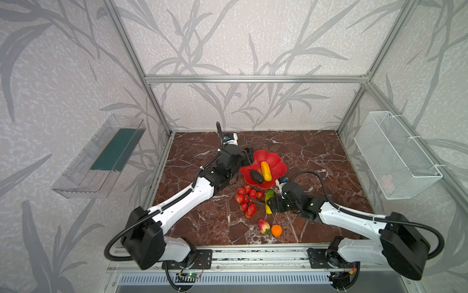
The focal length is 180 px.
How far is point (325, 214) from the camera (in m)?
0.573
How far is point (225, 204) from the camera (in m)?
0.912
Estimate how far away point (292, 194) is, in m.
0.651
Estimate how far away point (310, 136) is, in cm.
121.8
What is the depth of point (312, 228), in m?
0.848
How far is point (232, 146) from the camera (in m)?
0.618
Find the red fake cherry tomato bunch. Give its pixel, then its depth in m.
(246, 196), 0.877 m
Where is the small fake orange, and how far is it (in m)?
(276, 230), 0.792 m
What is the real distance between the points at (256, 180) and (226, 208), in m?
0.212
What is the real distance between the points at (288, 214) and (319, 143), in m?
0.540
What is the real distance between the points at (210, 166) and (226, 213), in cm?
36.3
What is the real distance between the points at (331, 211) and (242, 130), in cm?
82.2
